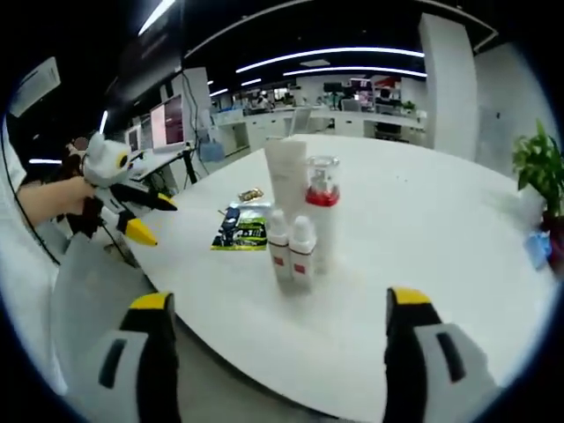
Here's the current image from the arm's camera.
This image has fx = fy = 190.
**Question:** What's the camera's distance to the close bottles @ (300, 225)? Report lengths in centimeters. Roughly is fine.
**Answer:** Approx. 19cm.

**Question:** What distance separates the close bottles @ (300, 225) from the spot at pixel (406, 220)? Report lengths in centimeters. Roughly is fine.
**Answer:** Approx. 29cm.

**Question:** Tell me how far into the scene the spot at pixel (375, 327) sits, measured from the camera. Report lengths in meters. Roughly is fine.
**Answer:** Approx. 0.17m.

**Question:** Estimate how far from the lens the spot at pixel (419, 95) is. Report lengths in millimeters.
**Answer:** Approx. 3341mm.

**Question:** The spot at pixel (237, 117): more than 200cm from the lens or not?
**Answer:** Yep.

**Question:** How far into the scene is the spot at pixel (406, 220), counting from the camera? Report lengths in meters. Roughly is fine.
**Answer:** Approx. 0.33m.

